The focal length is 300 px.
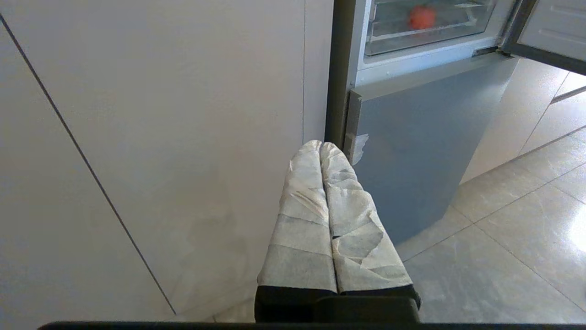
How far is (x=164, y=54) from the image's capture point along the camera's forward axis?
48.9 centimetres

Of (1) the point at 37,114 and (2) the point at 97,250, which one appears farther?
(2) the point at 97,250

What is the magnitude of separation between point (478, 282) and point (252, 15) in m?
1.224

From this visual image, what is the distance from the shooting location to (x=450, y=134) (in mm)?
949

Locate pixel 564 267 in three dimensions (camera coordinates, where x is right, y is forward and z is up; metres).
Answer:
(1.084, 1.179, -0.391)

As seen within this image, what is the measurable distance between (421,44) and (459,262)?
887 mm

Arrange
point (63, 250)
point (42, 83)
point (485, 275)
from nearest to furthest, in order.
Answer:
point (42, 83)
point (63, 250)
point (485, 275)

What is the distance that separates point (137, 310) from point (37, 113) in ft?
1.850

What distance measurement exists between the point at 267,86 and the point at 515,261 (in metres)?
1.246

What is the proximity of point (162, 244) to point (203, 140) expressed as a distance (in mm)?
271

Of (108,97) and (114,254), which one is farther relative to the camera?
(114,254)

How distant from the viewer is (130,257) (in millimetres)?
670

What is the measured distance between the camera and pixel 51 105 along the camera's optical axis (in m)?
0.438

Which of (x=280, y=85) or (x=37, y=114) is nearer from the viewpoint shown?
(x=37, y=114)

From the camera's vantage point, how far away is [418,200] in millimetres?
1123

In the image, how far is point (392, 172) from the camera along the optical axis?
3.016 ft

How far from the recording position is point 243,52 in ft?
1.845

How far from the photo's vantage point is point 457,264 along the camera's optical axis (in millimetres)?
1208

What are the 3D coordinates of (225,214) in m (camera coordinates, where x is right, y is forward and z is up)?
(-0.156, 0.760, -0.117)

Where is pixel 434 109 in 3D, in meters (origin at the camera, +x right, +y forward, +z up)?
(0.403, 0.834, 0.160)

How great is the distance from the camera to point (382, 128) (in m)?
0.778

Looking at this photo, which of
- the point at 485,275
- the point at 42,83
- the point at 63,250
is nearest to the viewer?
the point at 42,83

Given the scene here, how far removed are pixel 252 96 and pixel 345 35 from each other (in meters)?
0.252
